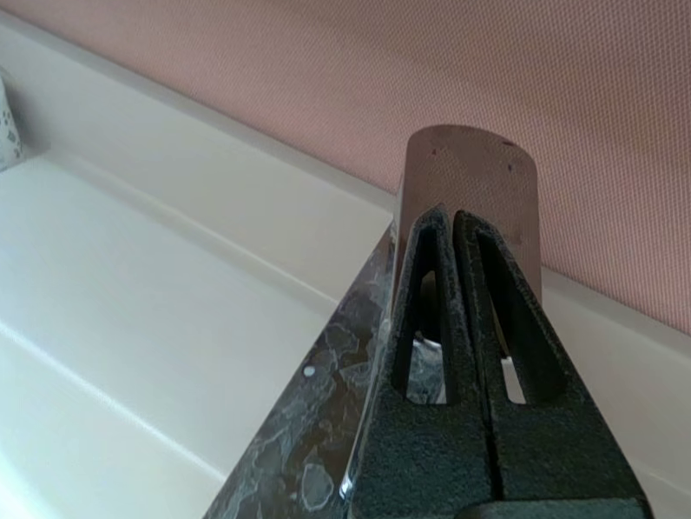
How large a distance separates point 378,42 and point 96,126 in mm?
210

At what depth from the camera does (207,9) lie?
0.29 m

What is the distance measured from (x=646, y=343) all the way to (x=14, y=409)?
0.33m

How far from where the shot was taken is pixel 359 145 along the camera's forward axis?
281 mm

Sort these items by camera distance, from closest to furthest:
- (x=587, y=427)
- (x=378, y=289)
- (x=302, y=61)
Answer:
(x=587, y=427), (x=378, y=289), (x=302, y=61)

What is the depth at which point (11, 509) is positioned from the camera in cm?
33.6

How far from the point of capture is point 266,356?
0.983 ft

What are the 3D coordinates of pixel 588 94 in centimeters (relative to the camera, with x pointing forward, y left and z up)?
(20.6, -9.4, 6.4)

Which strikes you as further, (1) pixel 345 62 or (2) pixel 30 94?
(2) pixel 30 94

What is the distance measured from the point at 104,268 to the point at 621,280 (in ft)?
0.92

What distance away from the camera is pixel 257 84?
296 mm

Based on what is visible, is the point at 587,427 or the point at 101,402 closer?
the point at 587,427

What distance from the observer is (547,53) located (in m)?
0.21

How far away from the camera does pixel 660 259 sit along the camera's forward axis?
0.23 metres

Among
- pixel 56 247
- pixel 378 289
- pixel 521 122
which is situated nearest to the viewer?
pixel 378 289

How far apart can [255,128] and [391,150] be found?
8.4cm

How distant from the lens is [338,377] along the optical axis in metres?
0.16

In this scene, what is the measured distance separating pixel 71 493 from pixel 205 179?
185mm

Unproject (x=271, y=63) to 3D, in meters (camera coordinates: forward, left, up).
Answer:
(0.284, 0.036, 0.098)

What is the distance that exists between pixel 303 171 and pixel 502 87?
4.55 inches

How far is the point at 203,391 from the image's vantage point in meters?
0.28

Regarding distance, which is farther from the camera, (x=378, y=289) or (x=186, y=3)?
(x=186, y=3)

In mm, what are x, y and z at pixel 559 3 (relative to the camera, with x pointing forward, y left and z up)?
(194, -78, 93)
